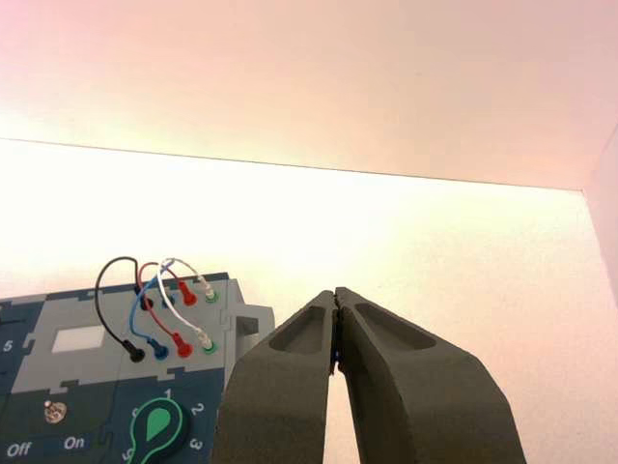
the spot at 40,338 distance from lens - 16.0 in
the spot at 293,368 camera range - 3.1 in
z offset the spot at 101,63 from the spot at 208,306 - 7.7 in
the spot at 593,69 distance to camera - 19.0 in
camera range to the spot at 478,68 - 19.9 in
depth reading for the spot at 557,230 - 21.7 in
